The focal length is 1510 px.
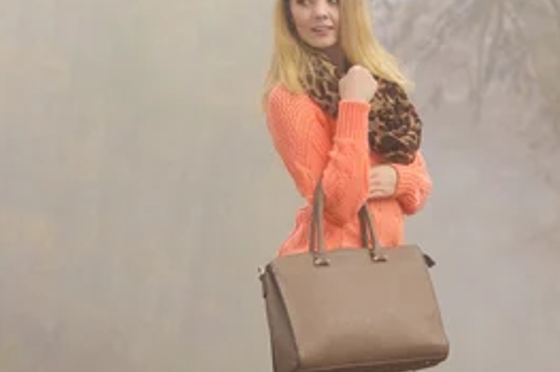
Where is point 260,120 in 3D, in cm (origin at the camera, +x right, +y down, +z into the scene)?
(-37, -129, 2981)

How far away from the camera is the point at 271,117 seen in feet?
16.6

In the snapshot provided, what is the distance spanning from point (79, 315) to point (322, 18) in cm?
2252

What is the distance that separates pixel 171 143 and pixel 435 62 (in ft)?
22.6

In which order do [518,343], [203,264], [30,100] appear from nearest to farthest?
[30,100], [203,264], [518,343]

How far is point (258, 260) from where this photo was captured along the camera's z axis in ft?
108

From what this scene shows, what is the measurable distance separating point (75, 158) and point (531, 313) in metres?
24.3

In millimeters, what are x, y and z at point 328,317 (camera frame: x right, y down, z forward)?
(150, 405, 4611)

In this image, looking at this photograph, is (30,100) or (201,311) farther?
(201,311)

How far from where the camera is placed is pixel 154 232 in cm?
2996

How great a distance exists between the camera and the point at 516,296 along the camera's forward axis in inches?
1969

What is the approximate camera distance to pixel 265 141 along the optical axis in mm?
30963

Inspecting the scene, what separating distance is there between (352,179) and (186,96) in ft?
77.9

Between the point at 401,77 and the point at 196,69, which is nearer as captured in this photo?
the point at 401,77

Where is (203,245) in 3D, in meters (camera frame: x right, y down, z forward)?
(-1.56, 1.21, 30.74)

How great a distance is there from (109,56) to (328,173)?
2275 centimetres

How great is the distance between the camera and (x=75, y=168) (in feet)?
88.6

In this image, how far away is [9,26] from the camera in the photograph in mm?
25914

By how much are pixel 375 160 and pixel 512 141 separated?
25.2m

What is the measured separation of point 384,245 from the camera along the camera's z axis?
5010 millimetres

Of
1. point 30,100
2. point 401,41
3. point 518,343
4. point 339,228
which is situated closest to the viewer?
point 339,228

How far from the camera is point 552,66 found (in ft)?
67.9

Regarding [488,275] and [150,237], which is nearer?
[150,237]
